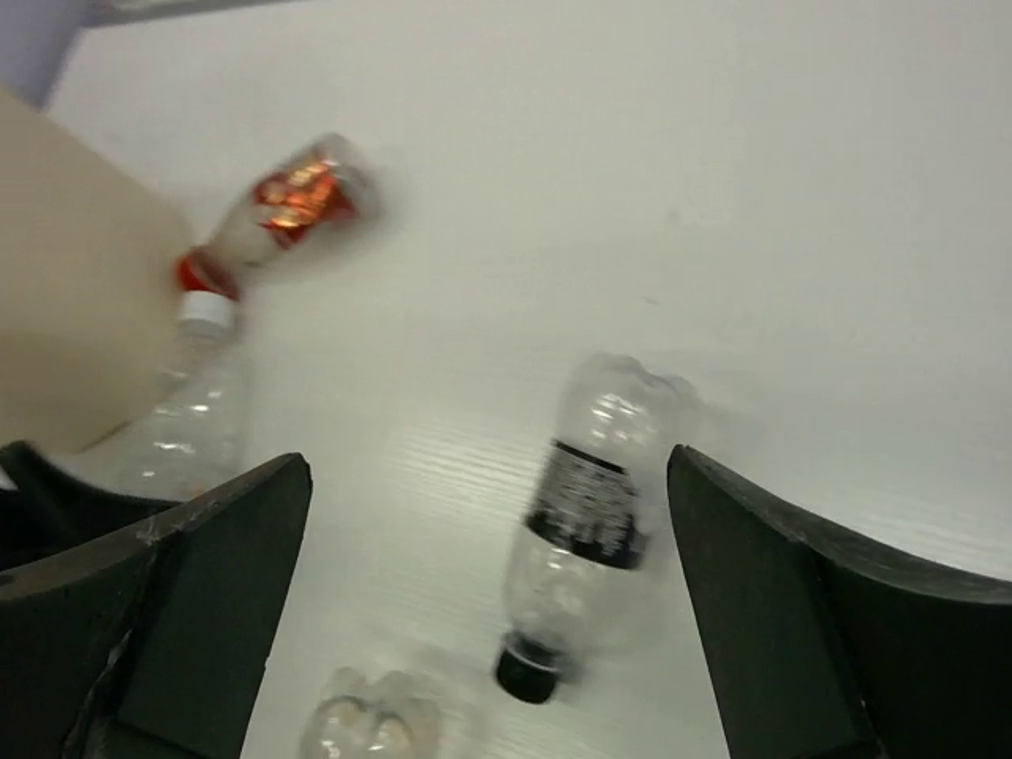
will need to grip the bottle at [595, 514], how wide is it
A: 53 mm
B: 80 mm

A: 53 mm

What size is the bottle at [595, 514] along its longest edge?
A: 58 mm
B: 94 mm
C: 154 mm

C: 154 mm

the depth at the bottle at [595, 514]?
A: 252 mm
B: 455 mm
C: 820 mm

A: 252 mm

